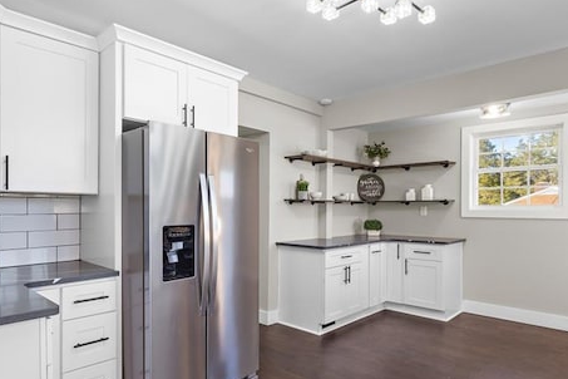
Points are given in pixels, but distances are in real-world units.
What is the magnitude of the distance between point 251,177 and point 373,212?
133 inches

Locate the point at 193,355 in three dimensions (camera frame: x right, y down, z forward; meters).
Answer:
(-0.55, 1.02, 2.25)

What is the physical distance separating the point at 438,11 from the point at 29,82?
8.41 feet

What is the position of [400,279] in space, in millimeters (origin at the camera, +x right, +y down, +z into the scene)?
(1391, 1090, 4676)

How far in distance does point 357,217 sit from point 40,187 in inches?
165

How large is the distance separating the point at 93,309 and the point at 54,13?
189cm

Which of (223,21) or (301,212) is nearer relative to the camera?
(223,21)

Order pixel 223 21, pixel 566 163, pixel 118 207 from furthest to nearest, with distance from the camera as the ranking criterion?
pixel 566 163, pixel 223 21, pixel 118 207

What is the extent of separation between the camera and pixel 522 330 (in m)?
4.08

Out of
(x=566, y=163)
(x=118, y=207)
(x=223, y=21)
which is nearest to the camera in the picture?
(x=118, y=207)

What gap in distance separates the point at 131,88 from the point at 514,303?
454 cm

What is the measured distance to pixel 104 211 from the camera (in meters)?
2.34

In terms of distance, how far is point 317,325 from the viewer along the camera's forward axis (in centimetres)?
383

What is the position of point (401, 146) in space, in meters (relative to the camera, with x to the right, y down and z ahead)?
(1.59, -0.58, 5.42)

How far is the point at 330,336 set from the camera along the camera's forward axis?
148 inches

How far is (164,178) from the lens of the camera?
2157 mm

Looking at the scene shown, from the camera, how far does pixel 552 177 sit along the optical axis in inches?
175

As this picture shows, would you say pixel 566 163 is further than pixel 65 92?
Yes

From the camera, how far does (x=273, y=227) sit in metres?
4.22

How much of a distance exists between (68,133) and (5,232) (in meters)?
0.74

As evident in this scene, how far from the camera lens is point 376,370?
9.78ft

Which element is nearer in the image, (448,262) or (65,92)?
(65,92)

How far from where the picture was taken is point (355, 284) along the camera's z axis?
425 centimetres
